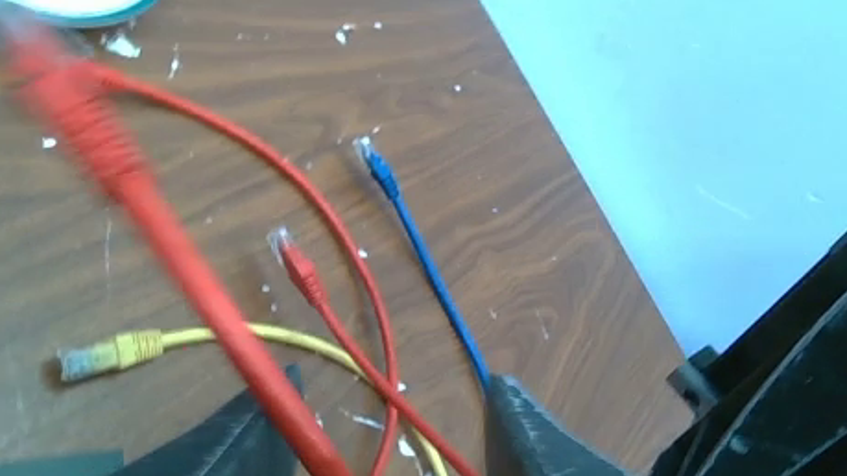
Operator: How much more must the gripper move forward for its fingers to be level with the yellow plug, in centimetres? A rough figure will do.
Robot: around 9 cm
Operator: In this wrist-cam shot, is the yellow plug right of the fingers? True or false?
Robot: false
